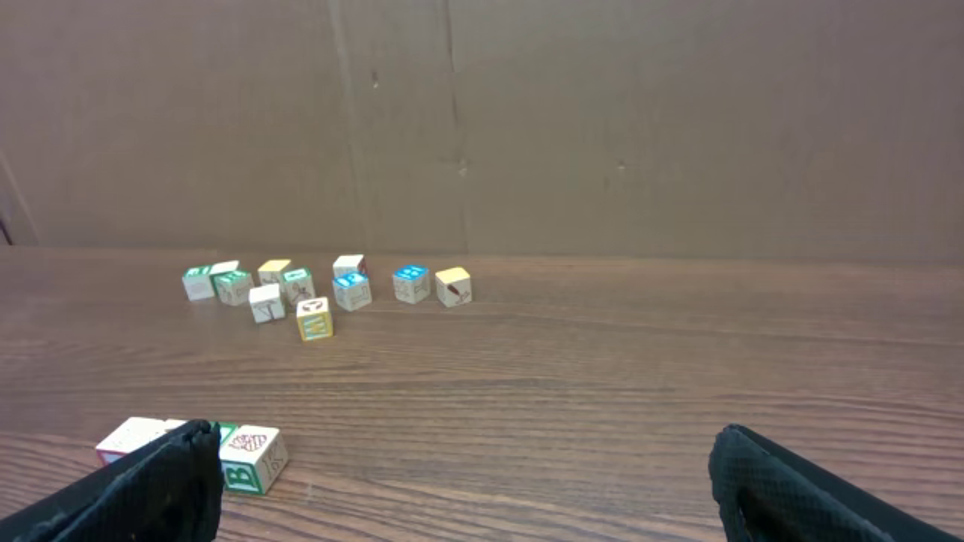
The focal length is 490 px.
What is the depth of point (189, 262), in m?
0.709
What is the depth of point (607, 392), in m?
0.385
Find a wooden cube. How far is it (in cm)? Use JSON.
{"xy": [410, 279], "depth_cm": 53.1}
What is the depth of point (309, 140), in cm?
65.3
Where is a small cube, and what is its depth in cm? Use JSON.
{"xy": [252, 450], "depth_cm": 31.5}
